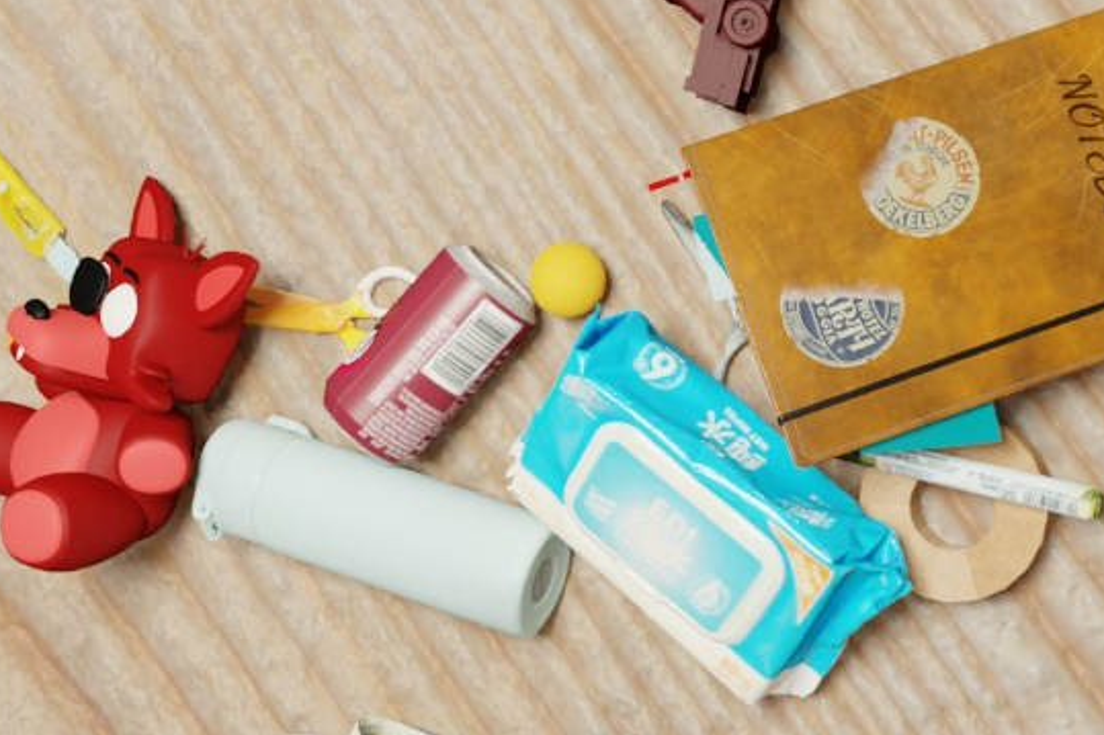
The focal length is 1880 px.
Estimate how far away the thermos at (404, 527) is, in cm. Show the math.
Edges: (199, 463), (566, 582)
Real span across the view ≈ 20.7 cm
Apparent span = sqrt((566 - 199)^2 + (582 - 463)^2) = 386 px
Depth = focal length * real span / apparent span = 1880 * 20.7 / 386 = 100.8 cm
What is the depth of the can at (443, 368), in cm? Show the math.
Edges: (503, 271), (354, 442)
Real span across the view ≈ 12.0 cm
Apparent span = sqrt((503 - 354)^2 + (442 - 271)^2) = 227 px
Depth = focal length * real span / apparent span = 1880 * 12.0 / 227 = 99.4 cm
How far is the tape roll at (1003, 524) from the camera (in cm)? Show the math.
Edges: (868, 515), (1043, 466)
Real span across the view ≈ 9.0 cm
Apparent span = sqrt((1043 - 868)^2 + (515 - 466)^2) = 182 px
Depth = focal length * real span / apparent span = 1880 * 9.0 / 182 = 93.0 cm
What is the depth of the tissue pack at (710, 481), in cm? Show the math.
Edges: (554, 381), (846, 643)
Real span across the view ≈ 19.6 cm
Apparent span = sqrt((846 - 554)^2 + (643 - 381)^2) = 392 px
Depth = focal length * real span / apparent span = 1880 * 19.6 / 392 = 94.0 cm
